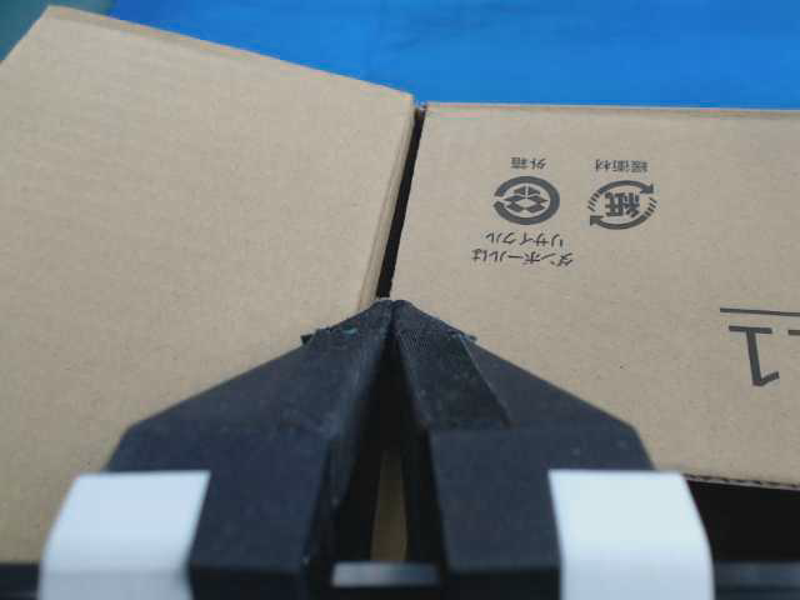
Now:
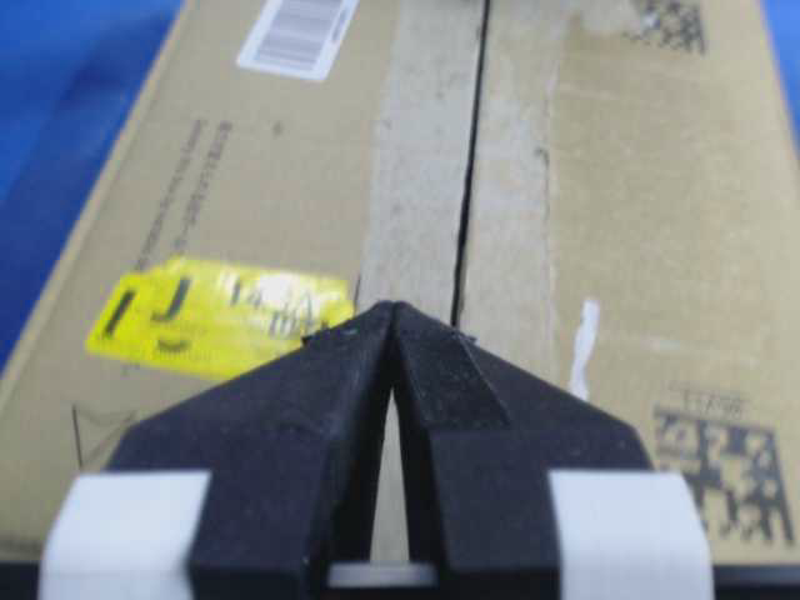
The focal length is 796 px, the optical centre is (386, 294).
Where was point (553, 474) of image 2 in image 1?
on the gripper
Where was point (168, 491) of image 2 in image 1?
on the gripper
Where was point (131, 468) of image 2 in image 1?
on the gripper
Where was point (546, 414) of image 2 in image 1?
on the gripper
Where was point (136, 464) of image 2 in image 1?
on the gripper
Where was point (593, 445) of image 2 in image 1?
on the gripper
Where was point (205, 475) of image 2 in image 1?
on the gripper
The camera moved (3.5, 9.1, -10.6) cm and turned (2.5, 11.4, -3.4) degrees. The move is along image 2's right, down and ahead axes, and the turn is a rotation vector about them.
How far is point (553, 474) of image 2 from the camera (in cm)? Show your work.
Match in image 1: it moves with the camera, so can't triangulate
Depth ≈ 7.1 cm
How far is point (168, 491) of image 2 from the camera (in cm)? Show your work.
Match in image 1: it moves with the camera, so can't triangulate
Depth ≈ 6.8 cm
